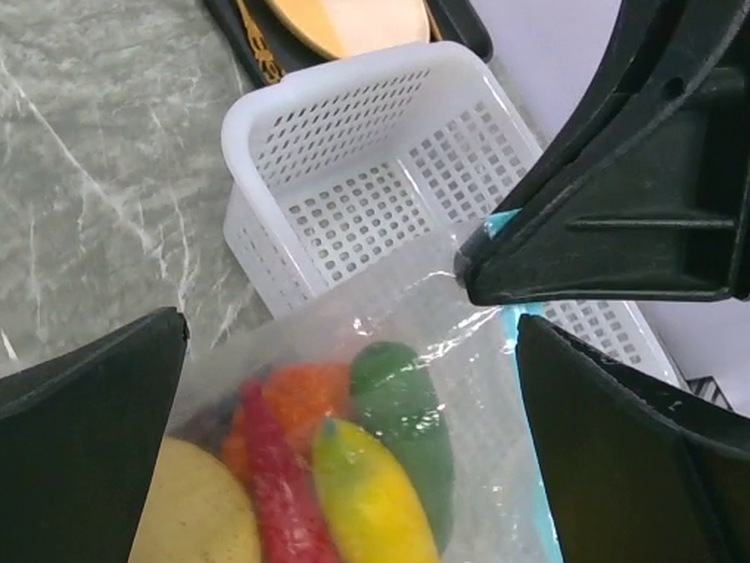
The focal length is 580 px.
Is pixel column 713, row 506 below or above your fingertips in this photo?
Below
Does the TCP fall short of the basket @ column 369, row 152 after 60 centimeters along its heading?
No
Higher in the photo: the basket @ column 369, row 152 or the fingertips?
The basket @ column 369, row 152
